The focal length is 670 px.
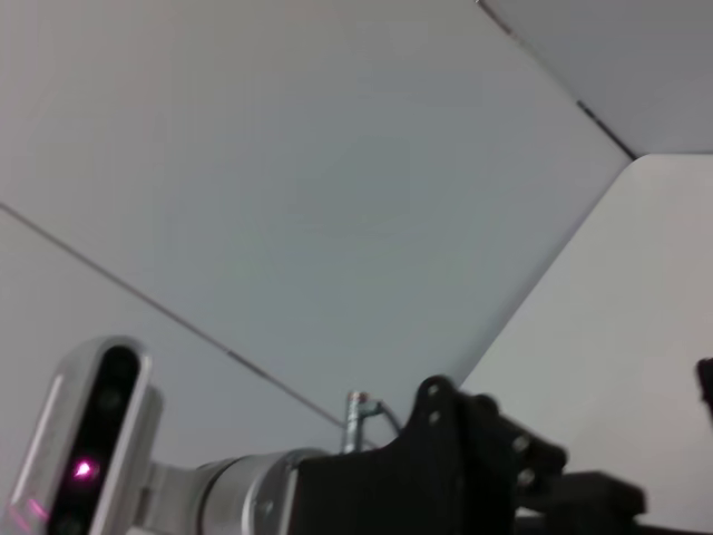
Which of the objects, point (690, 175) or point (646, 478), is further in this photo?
point (690, 175)

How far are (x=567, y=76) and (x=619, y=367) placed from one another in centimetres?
28.6

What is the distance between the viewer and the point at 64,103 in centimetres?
54.6

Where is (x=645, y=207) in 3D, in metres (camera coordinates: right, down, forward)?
(0.260, -0.057, 0.629)

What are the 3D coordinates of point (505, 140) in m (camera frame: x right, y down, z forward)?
(0.139, -0.126, 0.666)

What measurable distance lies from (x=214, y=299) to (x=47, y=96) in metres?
0.213

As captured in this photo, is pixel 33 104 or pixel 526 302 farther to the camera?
pixel 526 302

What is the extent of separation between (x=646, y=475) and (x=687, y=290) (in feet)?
0.499

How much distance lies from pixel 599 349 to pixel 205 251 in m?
0.347

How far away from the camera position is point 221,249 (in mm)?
603

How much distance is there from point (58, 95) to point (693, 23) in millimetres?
479

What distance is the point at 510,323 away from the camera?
0.689 metres

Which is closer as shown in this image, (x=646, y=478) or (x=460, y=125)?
(x=646, y=478)

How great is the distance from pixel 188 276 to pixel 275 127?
0.153 m

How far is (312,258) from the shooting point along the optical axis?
63.0 centimetres

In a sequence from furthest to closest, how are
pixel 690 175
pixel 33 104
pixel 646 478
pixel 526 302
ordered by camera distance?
pixel 526 302 > pixel 690 175 > pixel 33 104 > pixel 646 478

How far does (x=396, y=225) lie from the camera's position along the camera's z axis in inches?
25.55

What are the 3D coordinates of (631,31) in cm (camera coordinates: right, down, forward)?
(20.7, -18.4, 52.8)

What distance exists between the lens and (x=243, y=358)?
62.8 centimetres

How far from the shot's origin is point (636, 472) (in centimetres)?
45.9

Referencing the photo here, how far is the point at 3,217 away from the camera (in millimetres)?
549

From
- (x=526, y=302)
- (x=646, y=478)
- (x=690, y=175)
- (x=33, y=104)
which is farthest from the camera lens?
(x=526, y=302)

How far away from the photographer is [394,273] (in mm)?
658
